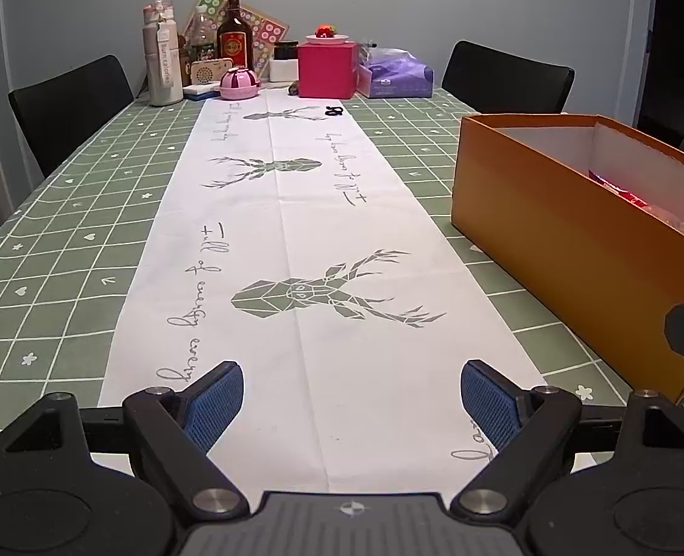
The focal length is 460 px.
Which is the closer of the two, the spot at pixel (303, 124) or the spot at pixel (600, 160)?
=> The closer one is the spot at pixel (600, 160).
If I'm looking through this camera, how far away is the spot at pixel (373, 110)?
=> Approximately 850 millimetres.
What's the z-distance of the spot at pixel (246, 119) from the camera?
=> The camera is 796 millimetres from the spot at pixel (246, 119).
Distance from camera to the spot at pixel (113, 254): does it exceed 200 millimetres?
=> yes
